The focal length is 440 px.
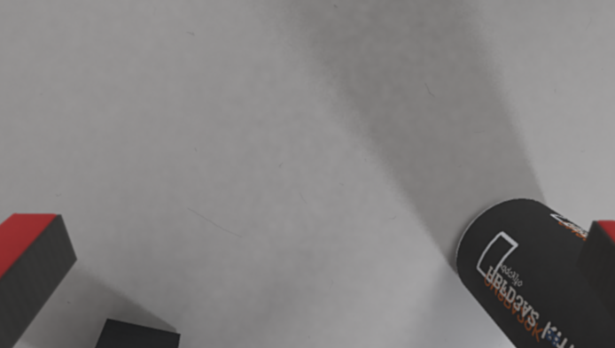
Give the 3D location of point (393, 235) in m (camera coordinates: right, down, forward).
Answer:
(0.048, 0.034, 0.243)

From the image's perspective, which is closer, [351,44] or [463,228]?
[351,44]

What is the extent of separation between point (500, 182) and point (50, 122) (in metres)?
0.223

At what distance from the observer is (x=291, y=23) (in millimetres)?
197

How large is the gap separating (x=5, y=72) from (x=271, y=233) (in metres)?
0.133

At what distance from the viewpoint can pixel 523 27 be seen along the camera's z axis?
0.213 meters

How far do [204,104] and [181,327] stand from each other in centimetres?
12.1

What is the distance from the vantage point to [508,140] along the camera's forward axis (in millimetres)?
233

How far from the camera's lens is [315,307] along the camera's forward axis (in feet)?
0.823

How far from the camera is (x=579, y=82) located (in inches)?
8.96

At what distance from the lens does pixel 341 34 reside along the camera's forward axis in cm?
20.1

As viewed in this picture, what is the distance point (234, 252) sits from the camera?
0.759ft

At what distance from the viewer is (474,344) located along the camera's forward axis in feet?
0.918

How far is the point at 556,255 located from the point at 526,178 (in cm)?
6.3

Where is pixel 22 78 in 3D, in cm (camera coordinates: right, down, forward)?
(-11.6, -3.9, 18.9)

